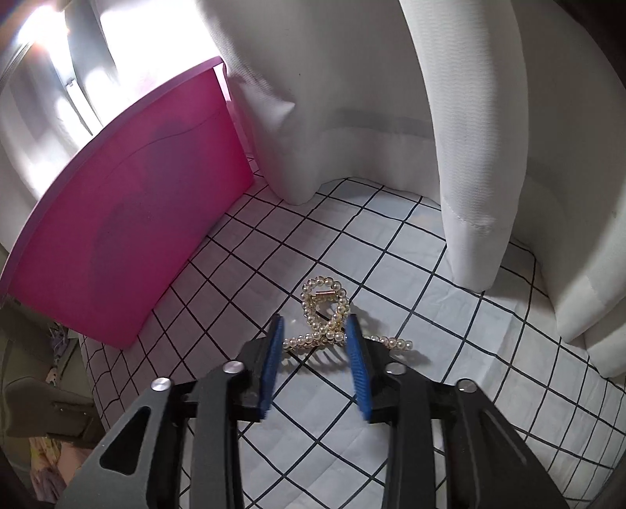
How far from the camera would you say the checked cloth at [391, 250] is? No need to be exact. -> I'd estimate 0.20 metres.
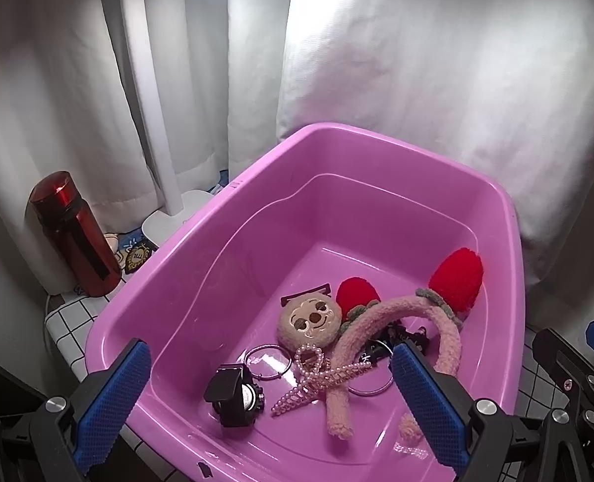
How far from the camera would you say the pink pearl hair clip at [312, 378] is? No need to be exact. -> I'd estimate 0.27 metres.
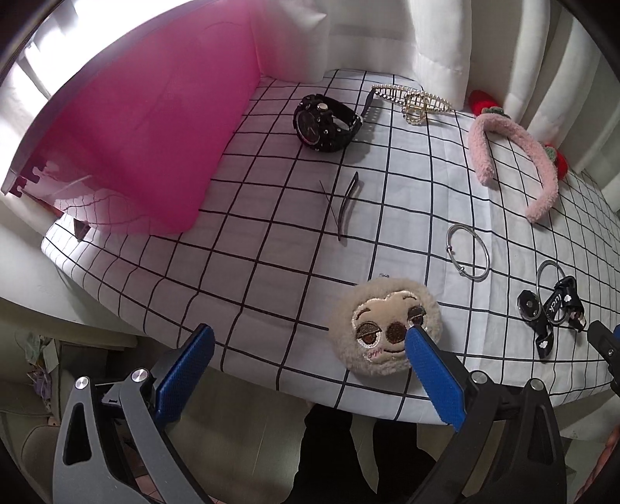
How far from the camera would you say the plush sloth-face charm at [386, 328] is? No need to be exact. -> I'd estimate 0.13 metres.
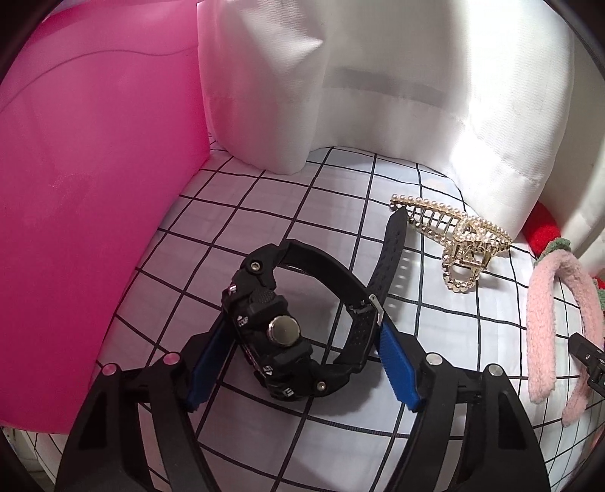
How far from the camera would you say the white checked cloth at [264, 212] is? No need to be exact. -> I'd estimate 0.17 metres.
